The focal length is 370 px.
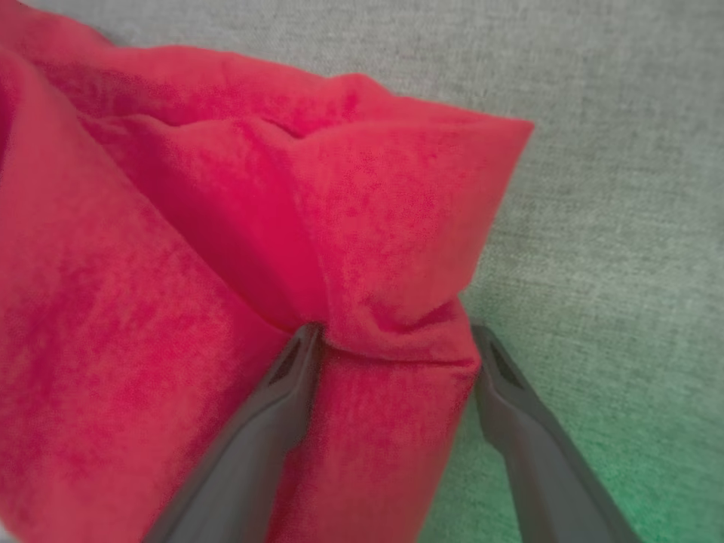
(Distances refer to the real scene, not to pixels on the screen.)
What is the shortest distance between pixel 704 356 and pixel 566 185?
45 mm

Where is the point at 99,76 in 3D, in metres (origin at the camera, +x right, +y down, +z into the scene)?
(-0.081, -0.060, 0.118)

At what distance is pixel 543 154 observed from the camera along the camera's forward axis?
0.277 feet

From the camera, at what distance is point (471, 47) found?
9.4cm

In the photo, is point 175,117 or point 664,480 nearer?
point 664,480

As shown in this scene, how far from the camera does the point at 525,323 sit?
8.3cm

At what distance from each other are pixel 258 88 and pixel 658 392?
122 millimetres

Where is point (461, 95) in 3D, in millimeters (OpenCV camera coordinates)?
(25, -45, 92)

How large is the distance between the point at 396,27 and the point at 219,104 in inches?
2.13

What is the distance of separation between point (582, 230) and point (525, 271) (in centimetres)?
1.5

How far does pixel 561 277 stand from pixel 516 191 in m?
0.023

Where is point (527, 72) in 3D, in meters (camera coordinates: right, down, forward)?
(0.041, -0.049, 0.088)

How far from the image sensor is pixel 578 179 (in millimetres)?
81

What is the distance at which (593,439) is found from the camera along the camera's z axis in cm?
7.6

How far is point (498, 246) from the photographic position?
0.282ft

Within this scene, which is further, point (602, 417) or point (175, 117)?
point (175, 117)

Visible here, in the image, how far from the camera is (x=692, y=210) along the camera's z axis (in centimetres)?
7.3

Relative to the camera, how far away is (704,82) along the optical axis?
0.076 metres

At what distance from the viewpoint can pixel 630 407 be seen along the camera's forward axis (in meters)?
0.074

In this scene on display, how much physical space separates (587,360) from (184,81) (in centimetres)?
13.0

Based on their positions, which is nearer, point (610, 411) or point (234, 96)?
point (610, 411)
